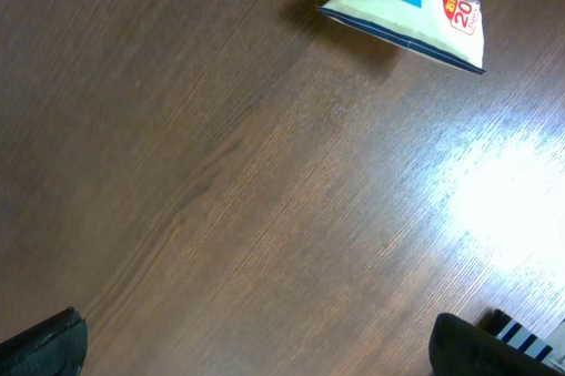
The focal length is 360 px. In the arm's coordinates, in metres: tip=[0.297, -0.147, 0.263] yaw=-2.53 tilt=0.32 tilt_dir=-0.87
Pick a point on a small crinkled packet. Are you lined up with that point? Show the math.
Small crinkled packet: pixel (433, 27)
Where the gripper would land: (265, 204)
Gap right in the picture ≈ 0.128 m
Gap up in the picture ≈ 0.147 m
Picture right, in the arm's axes = (cos(yaw), sin(yaw)) = (cos(-2.53), sin(-2.53)) = (-0.819, -0.574)
Picture up, in the arm's axes = (-sin(yaw), cos(yaw)) = (0.574, -0.819)
Move = gap right × picture right + gap up × picture up = 0.128 × (-0.819, -0.574) + 0.147 × (0.574, -0.819) = (-0.020, -0.194) m
New position = tip + move = (0.297, -0.147) + (-0.020, -0.194) = (0.277, -0.341) m
Distance to move = √((-0.020)² + (-0.194)²) = 0.195 m
Lined up (within 0.02 m)? 0.195 ≥ 0.02, so no
